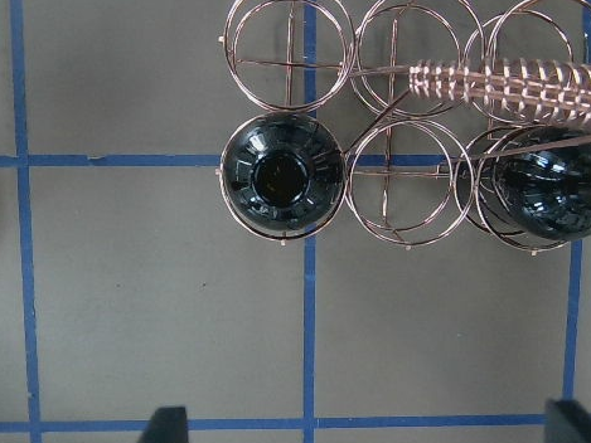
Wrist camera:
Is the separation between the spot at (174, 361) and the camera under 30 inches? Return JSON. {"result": true}
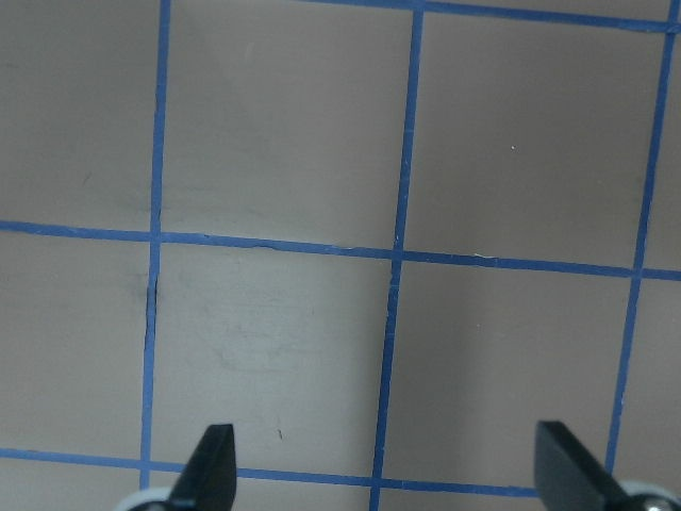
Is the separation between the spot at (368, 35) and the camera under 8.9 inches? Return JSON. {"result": false}
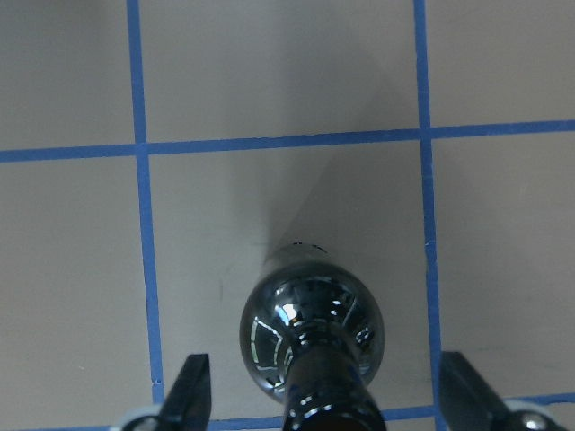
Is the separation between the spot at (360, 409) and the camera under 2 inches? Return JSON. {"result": false}
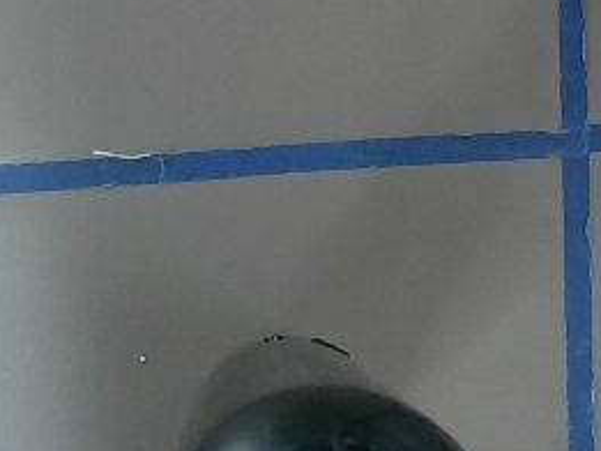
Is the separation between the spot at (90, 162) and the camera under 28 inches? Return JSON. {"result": true}
